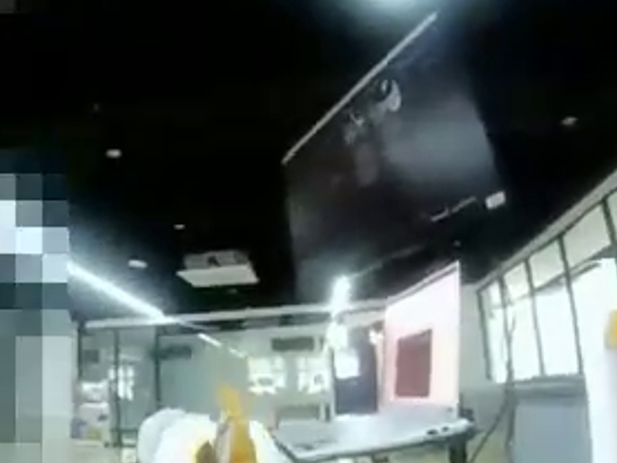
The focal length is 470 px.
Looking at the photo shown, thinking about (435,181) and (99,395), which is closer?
(435,181)

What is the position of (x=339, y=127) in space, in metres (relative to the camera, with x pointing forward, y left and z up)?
(0.936, -0.065, 0.210)

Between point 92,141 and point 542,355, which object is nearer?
point 92,141

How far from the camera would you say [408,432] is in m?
0.634

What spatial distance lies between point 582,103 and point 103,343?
15.682 ft

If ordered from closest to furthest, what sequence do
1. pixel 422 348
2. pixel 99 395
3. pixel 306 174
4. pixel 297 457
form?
pixel 297 457, pixel 422 348, pixel 306 174, pixel 99 395

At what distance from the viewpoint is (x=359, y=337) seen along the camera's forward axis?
5123mm

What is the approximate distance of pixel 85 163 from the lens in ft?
9.218

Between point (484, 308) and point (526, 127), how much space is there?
256.9 centimetres

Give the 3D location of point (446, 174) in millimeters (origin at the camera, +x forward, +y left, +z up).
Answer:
(691, -211, 87)

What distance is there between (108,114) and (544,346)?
453.3 centimetres

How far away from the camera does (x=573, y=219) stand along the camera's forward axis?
4111 mm

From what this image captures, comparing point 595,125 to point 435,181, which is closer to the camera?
point 435,181

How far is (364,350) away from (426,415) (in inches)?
176.59

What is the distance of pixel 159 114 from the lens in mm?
2571

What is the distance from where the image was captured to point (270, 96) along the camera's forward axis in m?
2.581

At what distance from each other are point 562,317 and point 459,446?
13.650ft

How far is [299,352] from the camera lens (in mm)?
4896

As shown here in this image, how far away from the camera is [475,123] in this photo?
2.096ft

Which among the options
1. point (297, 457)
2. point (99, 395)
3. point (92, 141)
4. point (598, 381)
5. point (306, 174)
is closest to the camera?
point (598, 381)

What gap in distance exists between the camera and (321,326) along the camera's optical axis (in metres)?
5.090

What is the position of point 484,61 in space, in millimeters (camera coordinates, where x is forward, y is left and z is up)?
(2459, -1033, 988)

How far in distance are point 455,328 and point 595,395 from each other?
0.324 meters
